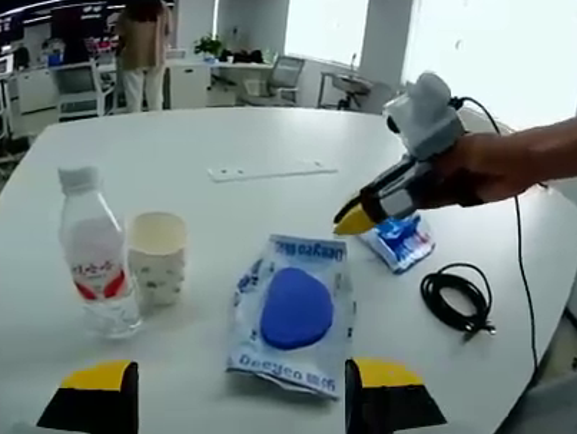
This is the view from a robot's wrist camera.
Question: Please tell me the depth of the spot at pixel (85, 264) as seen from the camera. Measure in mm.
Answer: 181 millimeters.

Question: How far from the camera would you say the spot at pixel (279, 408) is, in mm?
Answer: 217 millimeters.

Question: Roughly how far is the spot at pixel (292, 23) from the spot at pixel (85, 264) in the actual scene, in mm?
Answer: 4950 millimeters.

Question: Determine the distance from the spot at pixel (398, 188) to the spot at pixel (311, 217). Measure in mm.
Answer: 215 millimeters.

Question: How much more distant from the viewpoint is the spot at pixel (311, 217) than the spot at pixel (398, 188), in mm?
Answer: 200 millimeters.

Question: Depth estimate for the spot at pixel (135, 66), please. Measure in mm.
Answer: 2044 millimeters.

